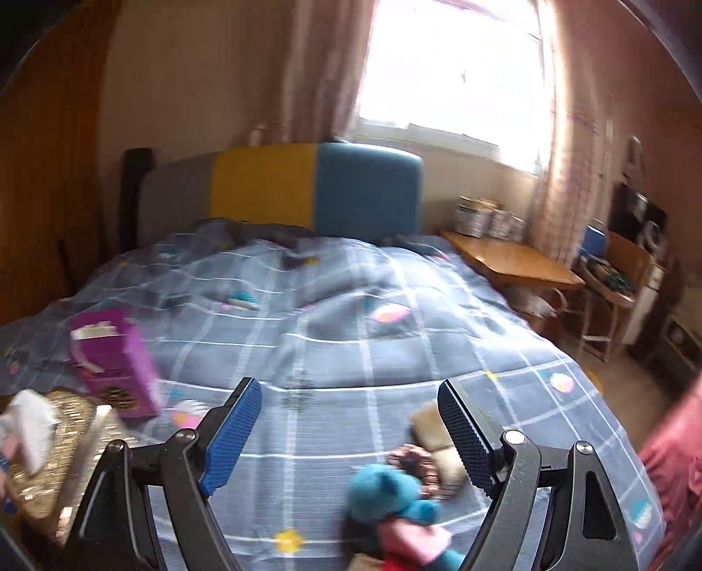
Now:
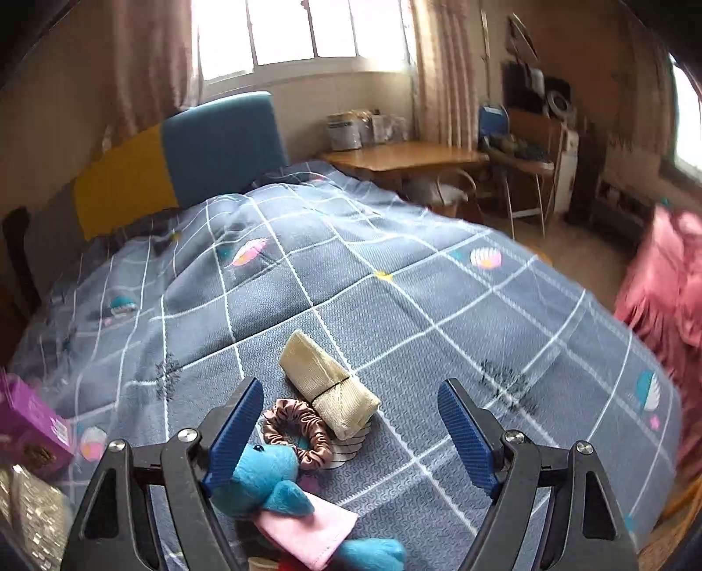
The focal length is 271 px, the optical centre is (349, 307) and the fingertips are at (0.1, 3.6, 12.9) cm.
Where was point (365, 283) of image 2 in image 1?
[478, 377]
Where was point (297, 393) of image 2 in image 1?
[417, 443]
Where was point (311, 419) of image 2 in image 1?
[428, 464]
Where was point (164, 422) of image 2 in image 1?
[289, 429]
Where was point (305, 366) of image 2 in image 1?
[432, 425]
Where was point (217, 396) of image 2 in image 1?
[350, 425]
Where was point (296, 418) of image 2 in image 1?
[416, 461]
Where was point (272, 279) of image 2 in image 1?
[409, 346]
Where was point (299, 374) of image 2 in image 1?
[426, 430]
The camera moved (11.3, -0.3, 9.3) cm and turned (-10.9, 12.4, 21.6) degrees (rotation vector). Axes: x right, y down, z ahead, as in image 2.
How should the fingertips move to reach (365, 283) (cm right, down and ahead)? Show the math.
Same point in image 1: (478, 377)
Lens distortion: too large to triangulate
Depth ≈ 34.0 cm
Right of the camera = (x − centre x) × depth ÷ focal length = (365 − 349) × 34.0 ÷ 271 = 2.0 cm
Down from the camera = (y − centre y) × depth ÷ focal length = (283 − 307) × 34.0 ÷ 271 = -3.0 cm
Offset = (right, down, depth) − fingertips = (2.0, -3.0, 34.0) − (0.1, 3.6, 12.9) = (1.9, -6.6, 21.1) cm
Is that point where the fingertips would close? no
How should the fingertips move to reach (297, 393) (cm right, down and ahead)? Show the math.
Same point in image 1: (417, 443)
Lens distortion: too large to triangulate
Depth ≈ 24.8 cm
Right of the camera ≈ -5.0 cm
Down from the camera ≈ 8.3 cm
Offset = (right, down, depth) − fingertips = (-5.0, 8.3, 24.8) − (0.1, 3.6, 12.9) = (-5.1, 4.7, 11.9) cm
Is that point where the fingertips would close? no
